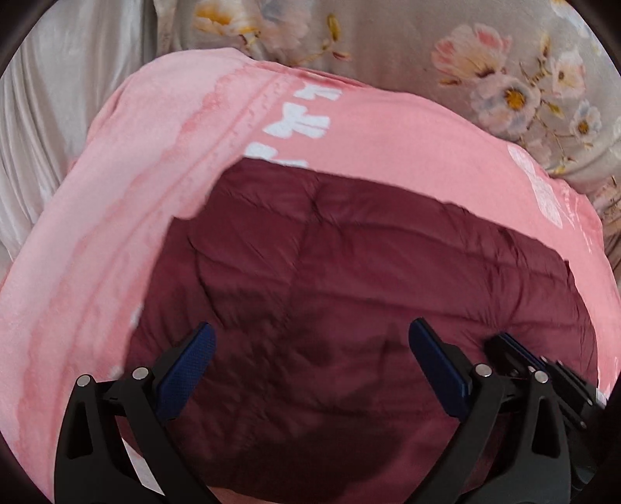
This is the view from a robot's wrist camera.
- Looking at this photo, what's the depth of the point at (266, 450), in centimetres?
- 8.8 cm
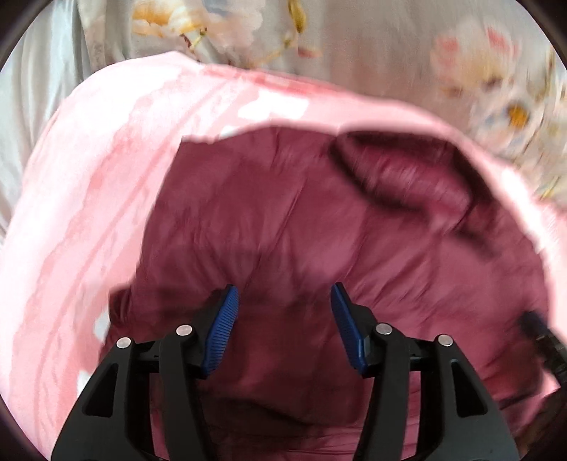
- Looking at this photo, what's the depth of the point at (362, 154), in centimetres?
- 20.2 cm
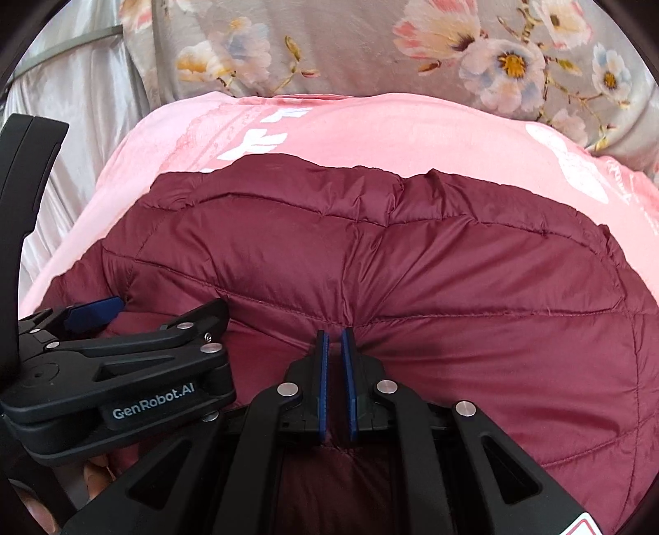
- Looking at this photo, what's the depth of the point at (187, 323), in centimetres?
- 9.3 cm
